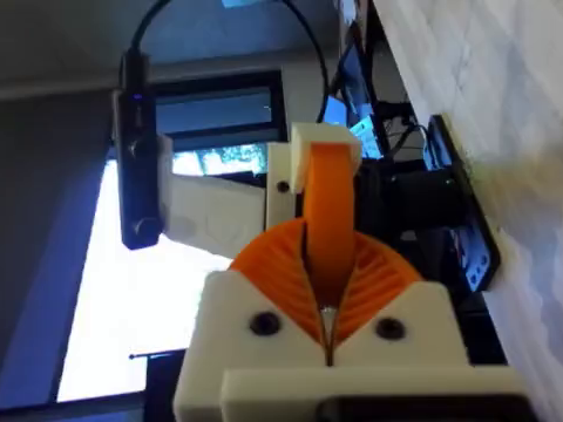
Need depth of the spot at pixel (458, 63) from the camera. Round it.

Roughly 16 inches.

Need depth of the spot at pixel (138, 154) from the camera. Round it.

Roughly 13 inches.

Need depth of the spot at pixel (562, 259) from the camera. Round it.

Roughly 11 inches.

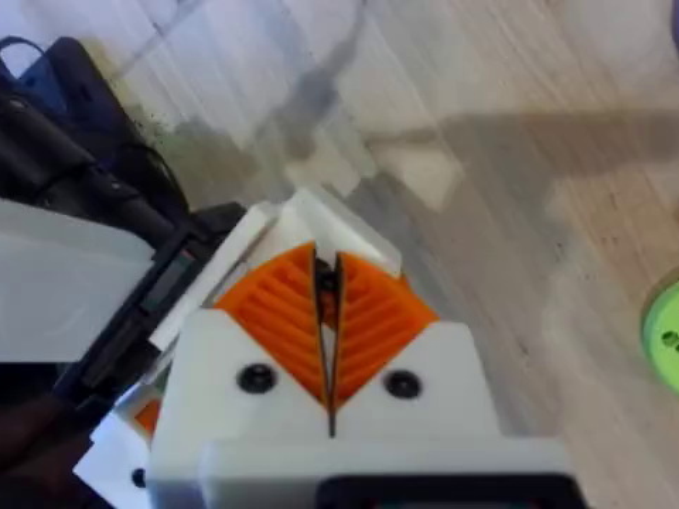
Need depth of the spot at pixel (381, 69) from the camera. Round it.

Roughly 14 inches.

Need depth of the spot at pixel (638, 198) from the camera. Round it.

Roughly 13 inches.

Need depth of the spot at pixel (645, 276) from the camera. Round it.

Roughly 13 inches.

